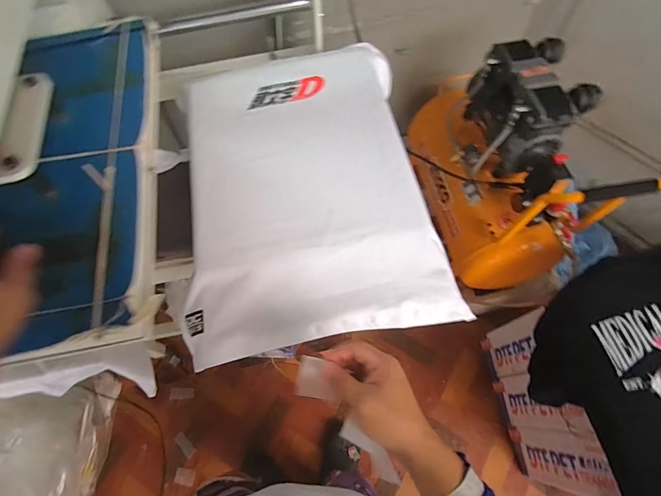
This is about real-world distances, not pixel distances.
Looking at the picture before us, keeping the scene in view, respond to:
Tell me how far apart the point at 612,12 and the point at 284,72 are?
1.05 metres

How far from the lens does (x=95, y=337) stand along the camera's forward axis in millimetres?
390

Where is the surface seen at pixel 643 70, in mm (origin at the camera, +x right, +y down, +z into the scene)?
(954, -538, 1149)

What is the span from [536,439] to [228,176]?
1.19 m

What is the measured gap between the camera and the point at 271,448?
4.118 feet

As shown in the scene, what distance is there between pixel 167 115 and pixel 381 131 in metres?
0.71

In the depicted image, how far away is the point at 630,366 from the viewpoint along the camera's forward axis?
27.80 inches

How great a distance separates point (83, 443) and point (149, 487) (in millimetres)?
283

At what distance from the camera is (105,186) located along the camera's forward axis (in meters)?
0.48

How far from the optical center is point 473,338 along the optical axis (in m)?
1.36

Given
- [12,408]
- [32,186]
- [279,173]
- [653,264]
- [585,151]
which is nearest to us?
[32,186]

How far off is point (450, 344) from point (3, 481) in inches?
56.20

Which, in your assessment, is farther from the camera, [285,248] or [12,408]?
[12,408]

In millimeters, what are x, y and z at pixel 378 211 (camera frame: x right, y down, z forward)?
(79, -60, 589)

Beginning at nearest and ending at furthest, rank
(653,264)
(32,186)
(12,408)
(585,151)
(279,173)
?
(32,186) → (279,173) → (653,264) → (12,408) → (585,151)

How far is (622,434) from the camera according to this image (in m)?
0.71

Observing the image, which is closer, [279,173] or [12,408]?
[279,173]

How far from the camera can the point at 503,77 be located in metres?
0.93

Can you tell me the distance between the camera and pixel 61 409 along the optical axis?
1014 millimetres

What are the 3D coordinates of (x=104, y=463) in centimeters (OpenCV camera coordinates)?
(-84.3, 80.2, 123.1)

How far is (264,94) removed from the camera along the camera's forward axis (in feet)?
2.44

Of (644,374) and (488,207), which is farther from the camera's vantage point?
(488,207)

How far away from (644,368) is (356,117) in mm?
732
